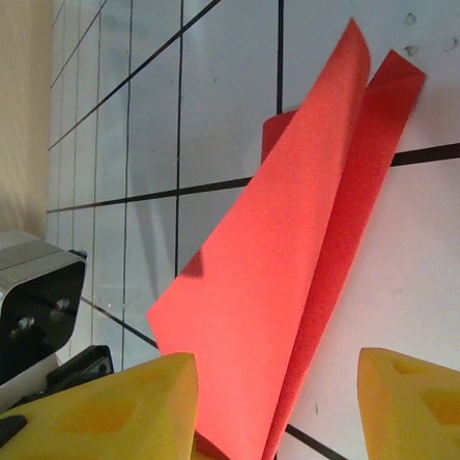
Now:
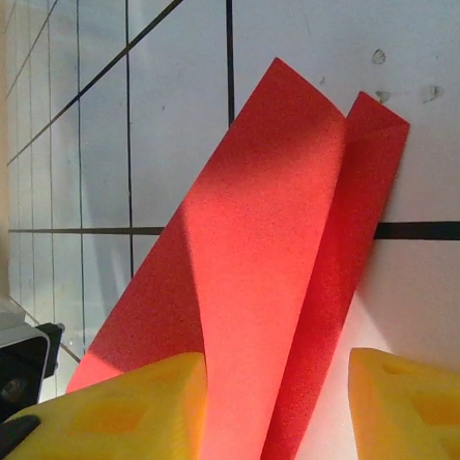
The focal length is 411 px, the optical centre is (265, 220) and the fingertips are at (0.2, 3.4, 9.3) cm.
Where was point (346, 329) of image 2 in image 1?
[366, 243]
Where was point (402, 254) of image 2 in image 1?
[416, 174]
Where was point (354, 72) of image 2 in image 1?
[388, 33]
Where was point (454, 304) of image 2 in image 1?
out of view
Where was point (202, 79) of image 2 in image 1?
[253, 52]
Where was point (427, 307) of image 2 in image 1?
[437, 213]
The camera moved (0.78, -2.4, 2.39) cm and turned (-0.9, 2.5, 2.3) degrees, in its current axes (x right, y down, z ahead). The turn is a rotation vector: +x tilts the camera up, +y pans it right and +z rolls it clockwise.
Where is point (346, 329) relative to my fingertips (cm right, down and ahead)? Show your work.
In image 1: (366, 243)
Lens distortion: small
Without the rotation = (366, 243) rotated by (0.9, -2.5, -2.3) degrees = (348, 233)
Shift in y = 233 − 329 = -96 px
Pixels from centre = 233 − 220 = 13 px
Depth = (focal length × move down − pixels from centre × move ahead) / shift = (411 × (-2.4) − 13 × 2.39) / (-96) = (-986.4 − 31.07) / (-96) = -1017.47 / (-96) = 10.6 cm
Right of the camera = (x − centre x) × depth / focal length = (346 − 265) × 10.6 / 411 = 2.1 cm
Down from the camera = (y − centre y) × depth / focal length = (329 − 220) × 10.6 / 411 = 2.8 cm
From the fingertips = (right, down, depth) − fingertips = (2.1, 2.8, 10.6) − (0.2, 3.4, 9.3) = (1.9, -0.6, 1.3) cm
Is that point where the fingertips would close? maybe
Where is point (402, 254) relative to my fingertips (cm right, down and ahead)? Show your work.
In image 1: (416, 174)
Lens distortion: small
Without the rotation = (416, 174) rotated by (0.9, -2.5, -2.3) degrees = (394, 163)
Shift in y = 163 − 254 = -91 px
Pixels from centre = 163 − 220 = -57 px
Depth = (focal length × move down − pixels from centre × move ahead) / shift = (411 × (-2.4) − (-57) × 2.39) / (-91) = (-986.4 − (-136.23)) / (-91) = -850.17 / (-91) = 9.3 cm
Right of the camera = (x − centre x) × depth / focal length = (402 − 265) × 9.3 / 411 = 3.1 cm
Down from the camera = (y − centre y) × depth / focal length = (254 − 220) × 9.3 / 411 = 0.8 cm
From the fingertips = (right, down, depth) − fingertips = (3.1, 0.8, 9.3) − (0.2, 3.4, 9.3) = (2.9, -2.6, 0.0) cm
Is that point where the fingertips would close? no
